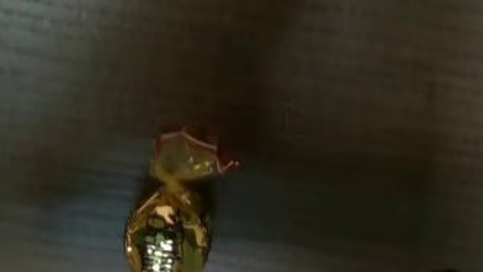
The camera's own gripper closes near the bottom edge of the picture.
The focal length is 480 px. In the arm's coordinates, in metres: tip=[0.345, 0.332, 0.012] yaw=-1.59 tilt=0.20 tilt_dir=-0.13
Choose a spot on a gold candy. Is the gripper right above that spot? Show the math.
Gold candy: at (166, 232)
Going straight down, the gripper lands at: (207, 238)
Error right in the image ≈ -0.010 m
Error up in the image ≈ 0.003 m
Image right, in the arm's axes = (cos(yaw), sin(yaw)) = (cos(-1.59), sin(-1.59)) = (-0.019, -1.000)
Image up, in the arm's axes = (-sin(yaw), cos(yaw)) = (1.000, -0.019)
Move = error right × image right + error up × image up = -0.010 × (-0.019, -1.000) + 0.003 × (1.000, -0.019) = (0.003, 0.010) m
Target = tip + move = (0.345, 0.332) + (0.003, 0.010) = (0.348, 0.342) m
Distance to move = √(0.003² + 0.010²) = 0.010 m
Lined up (within 0.02 m)? 0.010 < 0.02, so yes
